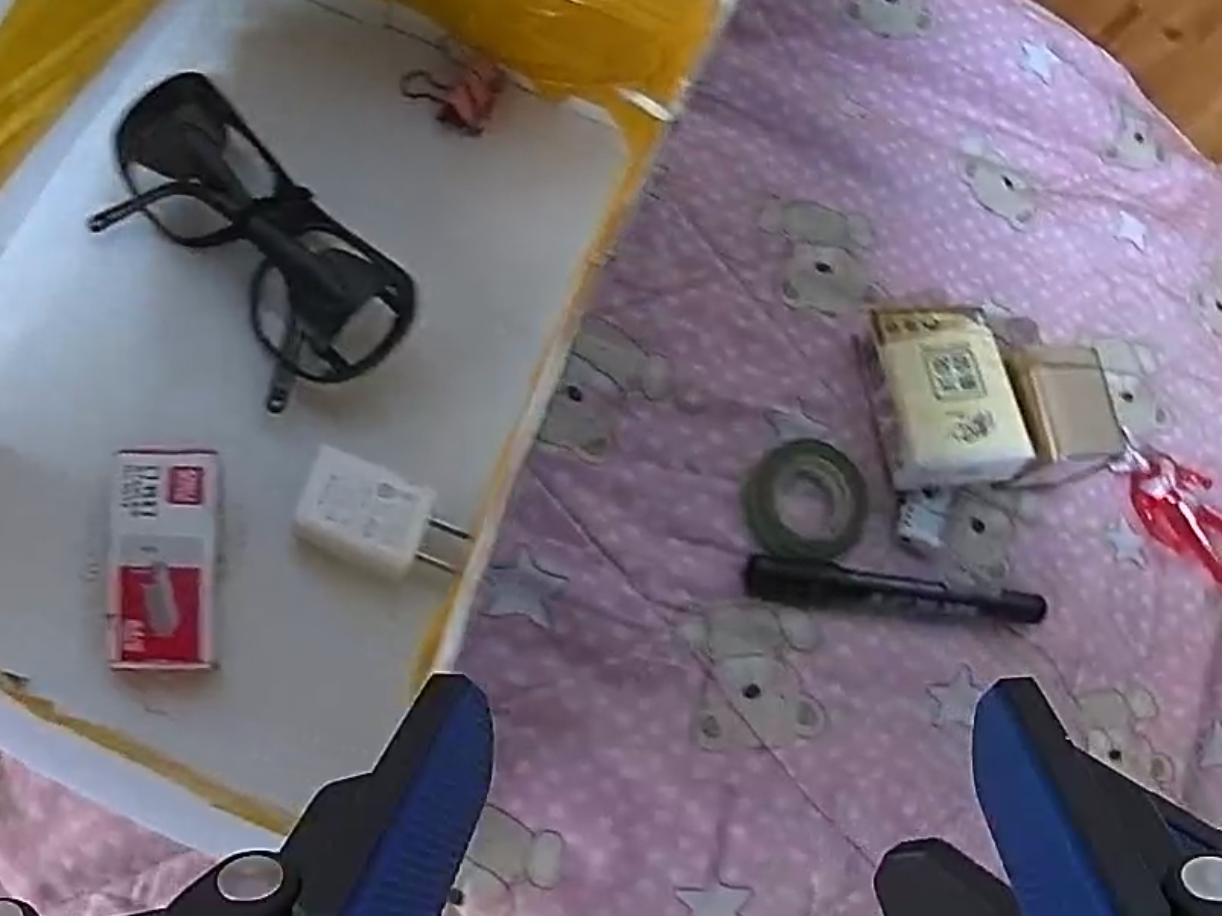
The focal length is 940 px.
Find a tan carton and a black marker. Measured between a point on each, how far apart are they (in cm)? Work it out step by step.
Tan carton: pixel (1067, 403), depth ≈ 37.5 cm
Black marker: pixel (892, 594), depth ≈ 35.5 cm
Offset across the image ≈ 10.9 cm
Depth offset = 37.5 − 35.5 = 2.0 cm
Distance = √(offset across the image² + depth offset²) = √(10.9² + 2.0²) = 11.1 cm
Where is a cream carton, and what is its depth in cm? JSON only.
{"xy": [953, 396], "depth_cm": 36.9}
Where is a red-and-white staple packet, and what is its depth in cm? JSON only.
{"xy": [165, 537], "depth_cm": 25.7}
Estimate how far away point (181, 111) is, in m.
0.29
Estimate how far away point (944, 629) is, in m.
0.37
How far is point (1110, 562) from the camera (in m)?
0.41
